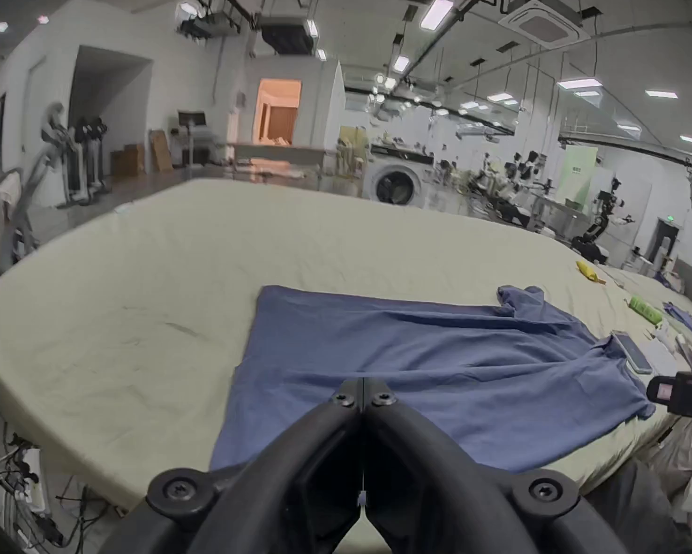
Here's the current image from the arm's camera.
Prompt: Tell me the distance from the viewpoint to the shirt at pixel 424,368. I need it in cm.
Response: about 32cm

Prompt: Give the range difference of the spot at pixel 523,104 relative to the spot at pixel 590,228. I need it in cm.
Response: about 221cm

Prompt: How much more distant than the spot at pixel 352,313 is the spot at pixel 205,132? I need it in cm.
Response: about 467cm

Prompt: Estimate the distance from the camera to the spot at pixel 392,200. I need it in cm.
Response: about 236cm

